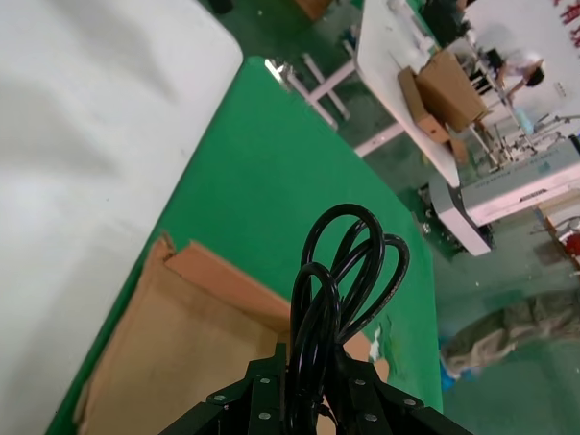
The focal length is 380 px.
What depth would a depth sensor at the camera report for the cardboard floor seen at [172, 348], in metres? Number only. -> 0.35
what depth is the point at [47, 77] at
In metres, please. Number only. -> 0.38
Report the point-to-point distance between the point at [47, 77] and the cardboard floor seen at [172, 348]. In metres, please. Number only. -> 0.30
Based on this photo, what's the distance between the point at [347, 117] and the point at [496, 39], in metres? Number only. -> 3.12
